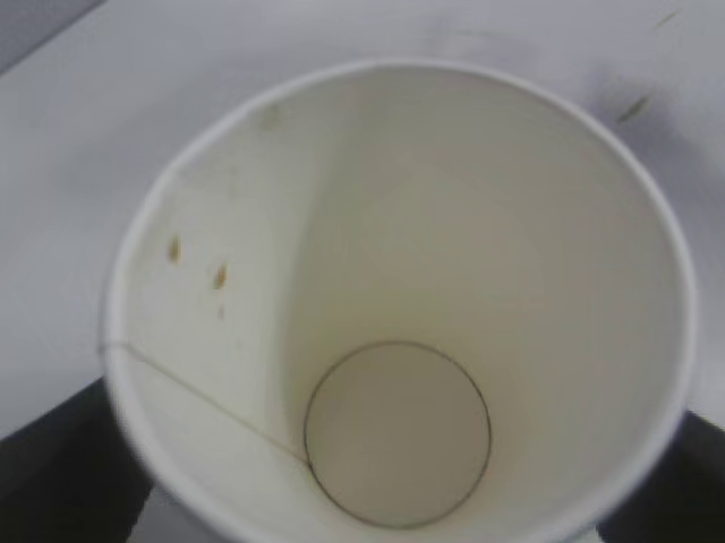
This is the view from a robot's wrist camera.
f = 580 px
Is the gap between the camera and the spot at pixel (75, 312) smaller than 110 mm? Nope.
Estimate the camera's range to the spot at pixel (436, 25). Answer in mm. The spot at pixel (436, 25) sits about 295 mm away.
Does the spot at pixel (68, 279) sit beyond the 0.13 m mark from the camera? Yep.
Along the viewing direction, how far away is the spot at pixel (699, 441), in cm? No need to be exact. 9 cm.
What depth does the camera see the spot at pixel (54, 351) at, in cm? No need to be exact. About 23 cm from the camera.
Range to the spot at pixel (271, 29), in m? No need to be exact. Approximately 0.30 m.
